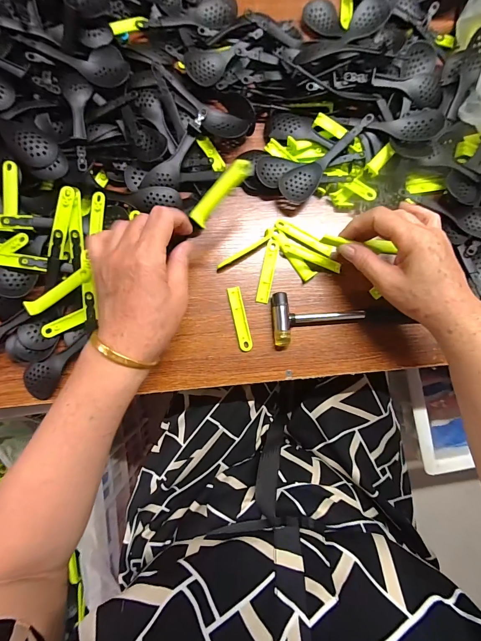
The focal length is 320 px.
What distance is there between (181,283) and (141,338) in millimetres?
64

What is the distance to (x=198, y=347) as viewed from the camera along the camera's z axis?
1.215 ft

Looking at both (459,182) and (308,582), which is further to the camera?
(459,182)

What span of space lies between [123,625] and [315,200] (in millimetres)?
427

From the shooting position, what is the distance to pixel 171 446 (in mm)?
440

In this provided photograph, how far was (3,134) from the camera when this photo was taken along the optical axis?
0.33 meters

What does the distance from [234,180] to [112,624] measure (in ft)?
1.16

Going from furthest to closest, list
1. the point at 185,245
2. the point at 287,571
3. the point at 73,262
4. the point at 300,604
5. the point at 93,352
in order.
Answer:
the point at 73,262 → the point at 185,245 → the point at 93,352 → the point at 287,571 → the point at 300,604

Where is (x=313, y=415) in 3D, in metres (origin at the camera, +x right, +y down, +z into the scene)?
(0.103, 0.133, 0.447)

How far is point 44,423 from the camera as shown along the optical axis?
266mm

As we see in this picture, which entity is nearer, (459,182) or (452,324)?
(452,324)

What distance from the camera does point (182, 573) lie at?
206 mm

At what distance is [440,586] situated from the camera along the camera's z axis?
8.72 inches

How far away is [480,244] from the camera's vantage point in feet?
1.24

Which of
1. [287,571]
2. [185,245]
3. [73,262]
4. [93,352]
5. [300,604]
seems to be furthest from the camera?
[73,262]

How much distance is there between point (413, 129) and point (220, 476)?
48.1 cm

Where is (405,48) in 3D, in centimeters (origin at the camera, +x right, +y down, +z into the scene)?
(19.9, -32.8, 38.2)

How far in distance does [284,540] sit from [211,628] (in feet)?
0.25

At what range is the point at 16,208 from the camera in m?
0.35

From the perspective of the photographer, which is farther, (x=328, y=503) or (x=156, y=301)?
(x=328, y=503)

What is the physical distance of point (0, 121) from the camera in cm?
33.9

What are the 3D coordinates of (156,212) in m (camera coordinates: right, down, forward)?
(-0.072, -0.092, 0.271)

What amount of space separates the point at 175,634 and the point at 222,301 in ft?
0.93
